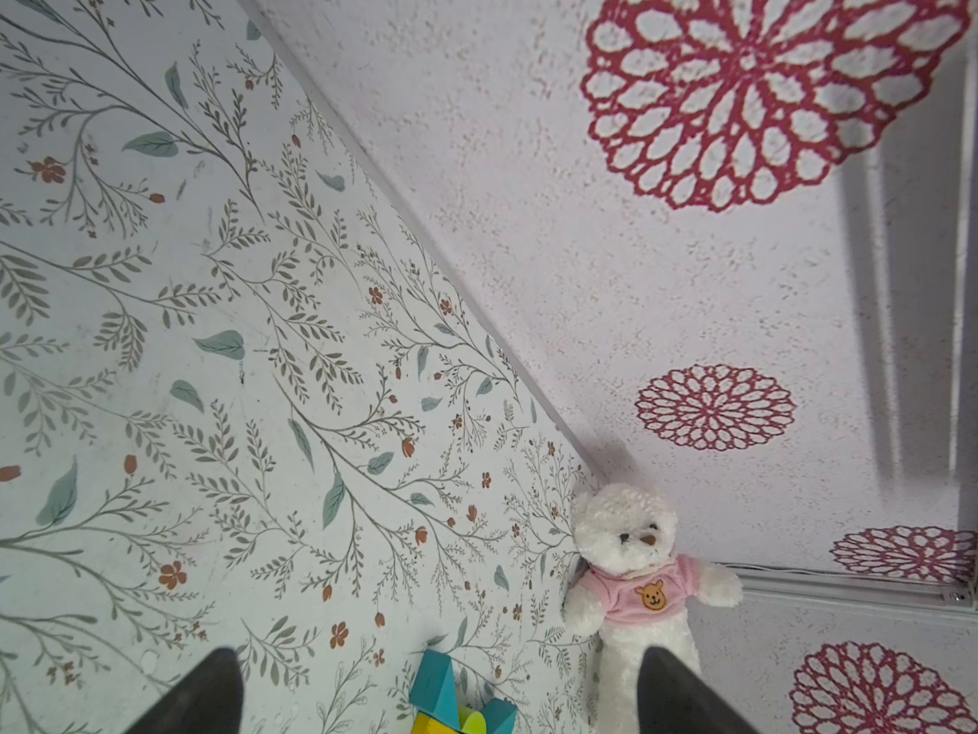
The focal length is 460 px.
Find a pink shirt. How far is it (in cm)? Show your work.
Position in the image: (640, 600)
Edges: (598, 598), (697, 585)
Size in the image = sqrt((697 - 598)^2 + (598 - 585)^2) = 100 px
Physical size ≈ 13.2 cm
Depth = focal length * physical size / size in the image = 460 * 13.2 / 100 = 60.7 cm
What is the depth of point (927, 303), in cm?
38.6
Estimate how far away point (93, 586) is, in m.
0.242
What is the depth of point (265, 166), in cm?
34.4
